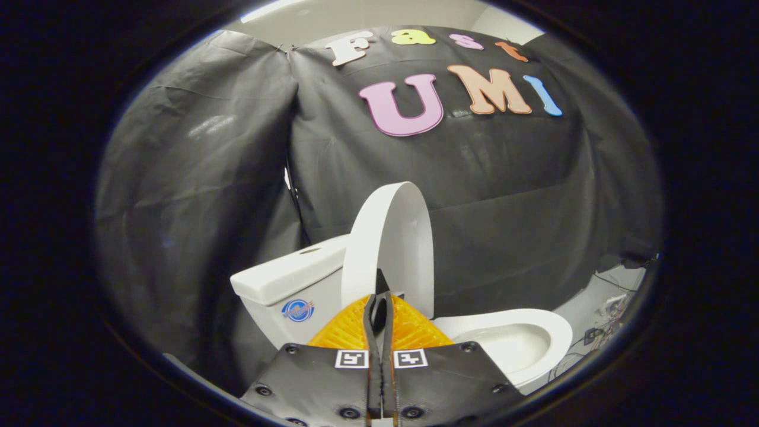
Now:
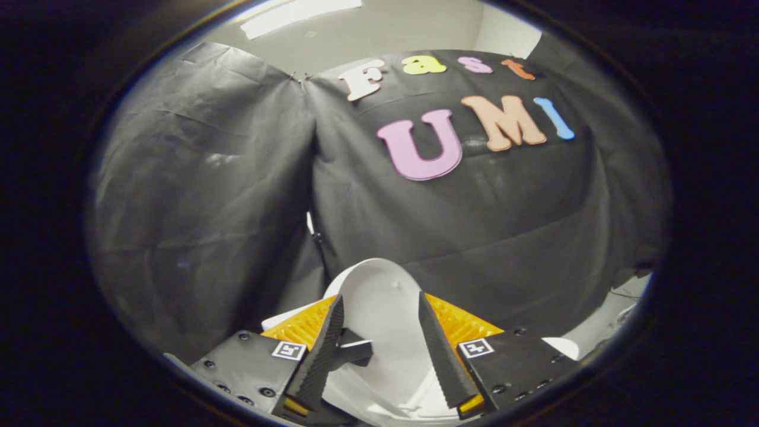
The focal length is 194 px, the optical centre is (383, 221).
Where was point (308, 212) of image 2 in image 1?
[286, 167]
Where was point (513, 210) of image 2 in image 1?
[494, 171]
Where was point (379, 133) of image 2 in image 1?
[361, 92]
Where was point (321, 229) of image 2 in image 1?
[298, 183]
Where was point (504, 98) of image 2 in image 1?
[491, 71]
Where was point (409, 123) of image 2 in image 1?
[392, 84]
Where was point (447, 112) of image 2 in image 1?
[431, 77]
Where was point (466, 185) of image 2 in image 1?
[447, 143]
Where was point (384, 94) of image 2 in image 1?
[369, 60]
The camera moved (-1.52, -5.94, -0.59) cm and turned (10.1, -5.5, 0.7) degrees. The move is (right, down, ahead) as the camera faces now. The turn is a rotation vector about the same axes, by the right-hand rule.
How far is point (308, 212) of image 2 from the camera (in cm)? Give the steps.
Match in image 1: (286, 167)
Lens distortion: too large to triangulate
Depth: about 66.6 cm
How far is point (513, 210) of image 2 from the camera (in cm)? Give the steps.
Match in image 1: (494, 171)
Lens distortion: too large to triangulate
Depth: about 58.5 cm
